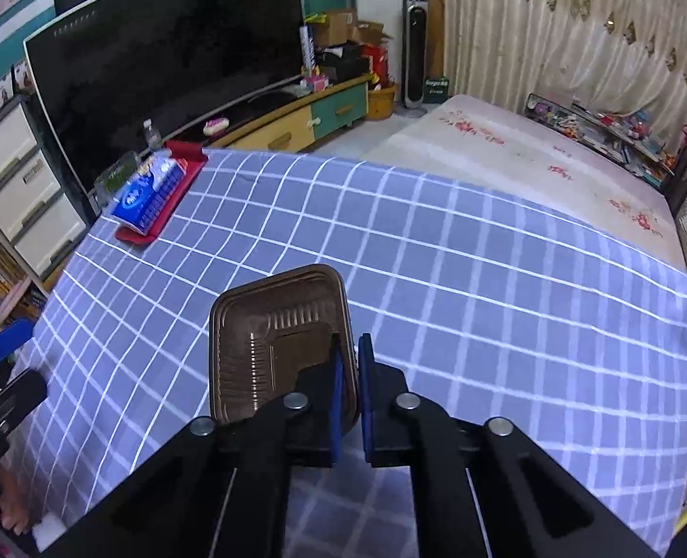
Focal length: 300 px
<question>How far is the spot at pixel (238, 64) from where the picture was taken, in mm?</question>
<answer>1175 mm from the camera.</answer>
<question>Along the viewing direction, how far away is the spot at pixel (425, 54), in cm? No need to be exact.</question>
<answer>Depth: 159 cm.</answer>
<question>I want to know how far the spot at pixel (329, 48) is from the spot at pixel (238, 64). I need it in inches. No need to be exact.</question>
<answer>Roughly 22 in.</answer>
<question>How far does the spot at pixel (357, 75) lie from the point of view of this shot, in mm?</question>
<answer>About 1523 mm.</answer>
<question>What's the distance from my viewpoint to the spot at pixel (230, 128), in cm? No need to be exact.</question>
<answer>115 cm or so.</answer>
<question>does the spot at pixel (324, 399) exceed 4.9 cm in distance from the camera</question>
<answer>yes</answer>
